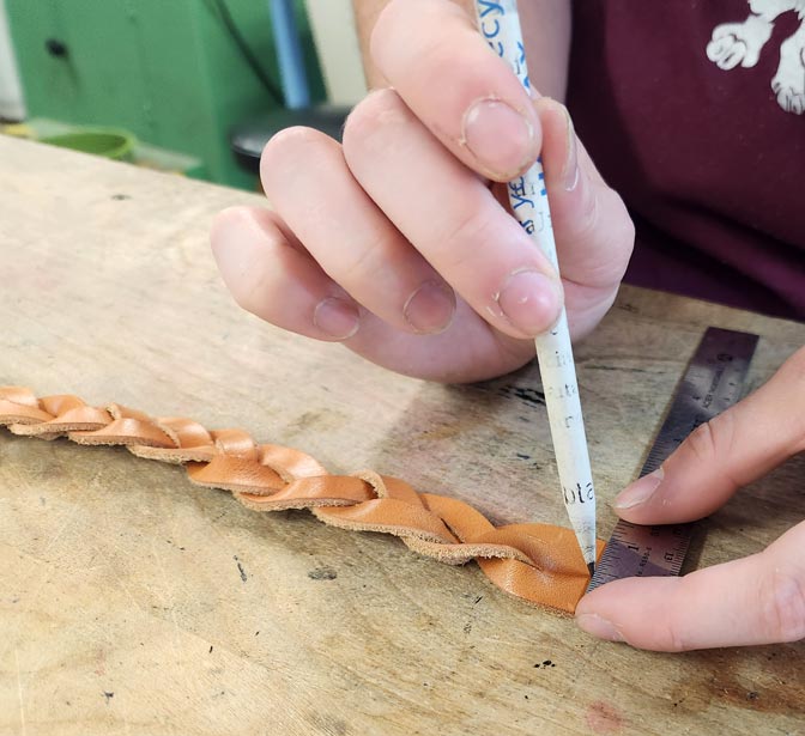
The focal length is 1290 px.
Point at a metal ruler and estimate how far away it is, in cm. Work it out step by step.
Location: (681, 420)
Opposite edges: (628, 576), (731, 332)
Size in the image = sqrt((731 - 628)^2 + (576 - 332)^2) = 265 px
Real size: about 7.3 cm
Distance from the camera = focal length * real size / size in the image = 1290 * 7.3 / 265 = 35.5 cm
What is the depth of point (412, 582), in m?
0.31
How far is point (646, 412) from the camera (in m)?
0.36
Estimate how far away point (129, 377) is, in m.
0.39
